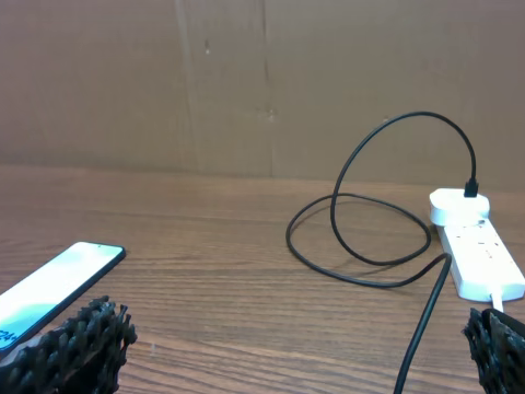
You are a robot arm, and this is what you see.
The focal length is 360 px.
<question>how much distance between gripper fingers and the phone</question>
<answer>0.377 m, roughly.</answer>
